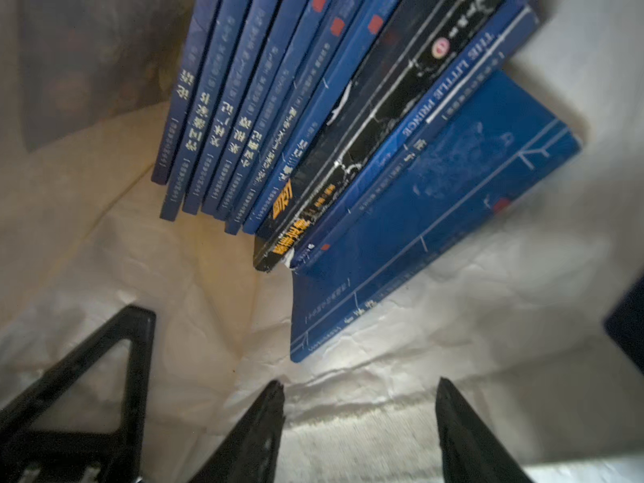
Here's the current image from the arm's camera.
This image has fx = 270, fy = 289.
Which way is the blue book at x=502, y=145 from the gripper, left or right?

right

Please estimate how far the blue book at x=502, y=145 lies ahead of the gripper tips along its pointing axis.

51 mm

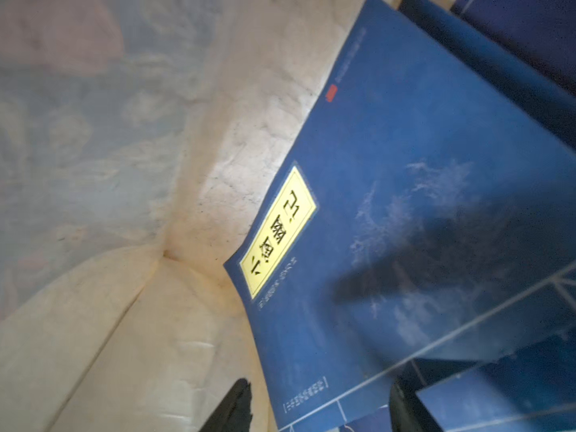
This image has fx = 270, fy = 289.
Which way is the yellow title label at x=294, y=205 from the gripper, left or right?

left

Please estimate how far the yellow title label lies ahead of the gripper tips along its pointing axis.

76 mm

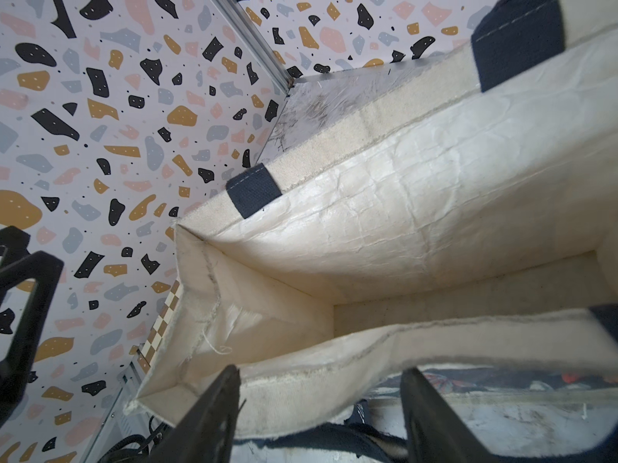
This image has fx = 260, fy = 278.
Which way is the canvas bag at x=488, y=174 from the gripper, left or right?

right

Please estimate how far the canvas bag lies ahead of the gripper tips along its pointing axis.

114 mm

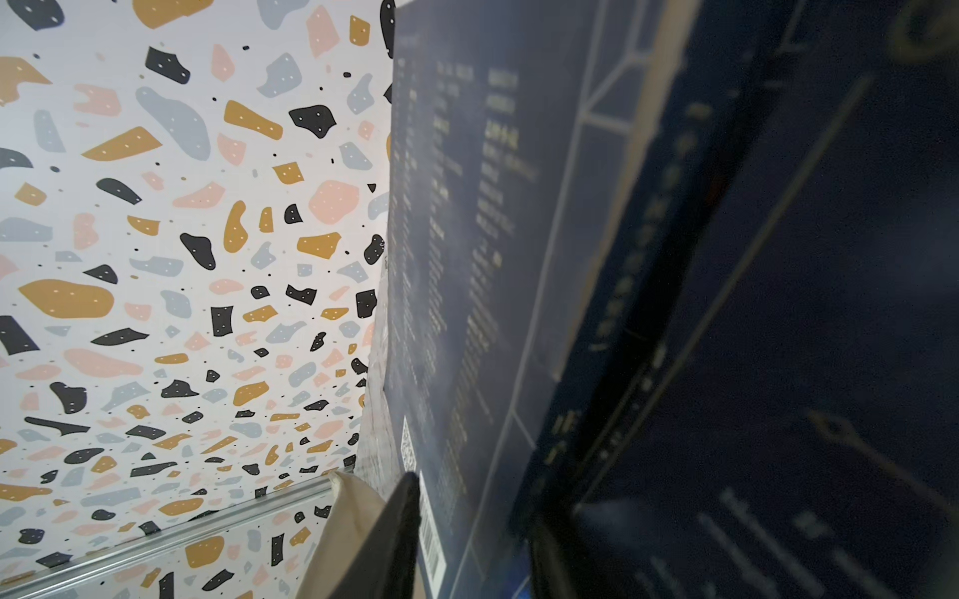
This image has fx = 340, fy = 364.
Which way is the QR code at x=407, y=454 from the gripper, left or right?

left

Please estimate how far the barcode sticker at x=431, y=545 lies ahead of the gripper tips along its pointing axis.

16 mm

